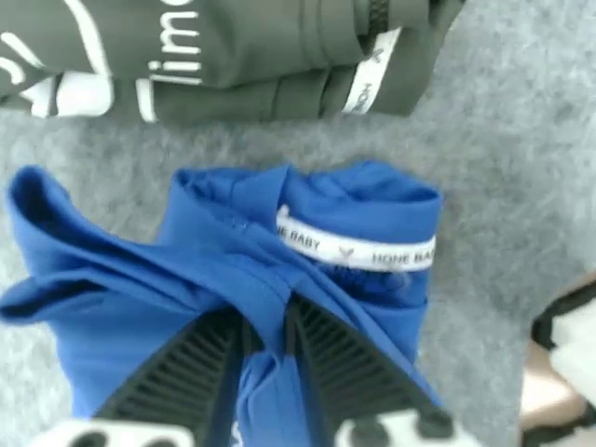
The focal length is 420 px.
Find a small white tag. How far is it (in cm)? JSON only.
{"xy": [328, 247], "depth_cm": 15.4}
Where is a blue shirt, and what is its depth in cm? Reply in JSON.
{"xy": [115, 297], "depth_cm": 13.4}
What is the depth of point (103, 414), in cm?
7.7
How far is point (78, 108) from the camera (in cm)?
17.1
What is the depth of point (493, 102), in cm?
16.4
